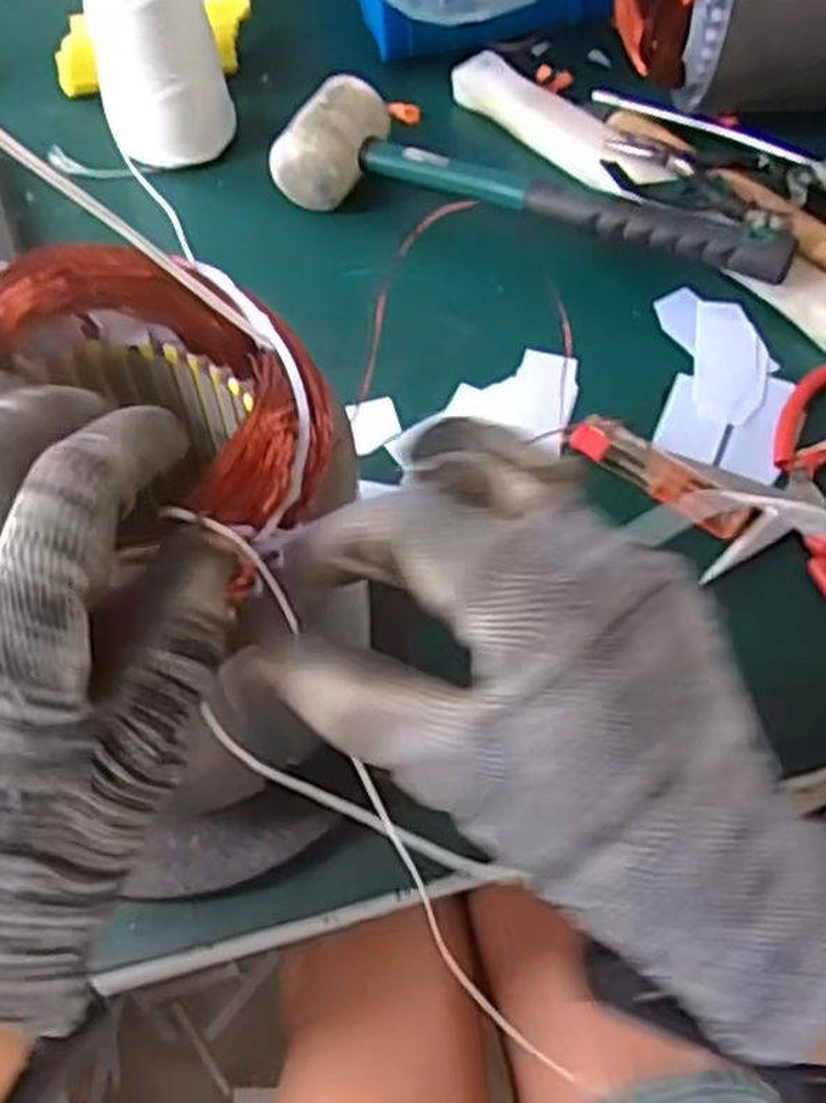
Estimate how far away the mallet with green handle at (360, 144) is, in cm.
53.3
